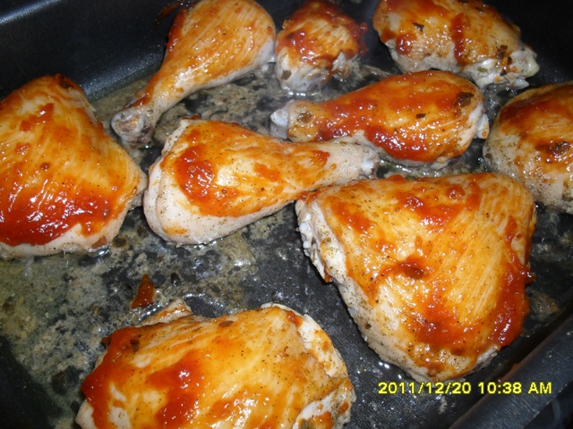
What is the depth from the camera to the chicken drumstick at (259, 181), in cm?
33.0
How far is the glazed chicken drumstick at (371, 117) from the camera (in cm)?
36.9
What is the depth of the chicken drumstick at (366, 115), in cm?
36.9
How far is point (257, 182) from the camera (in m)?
0.305
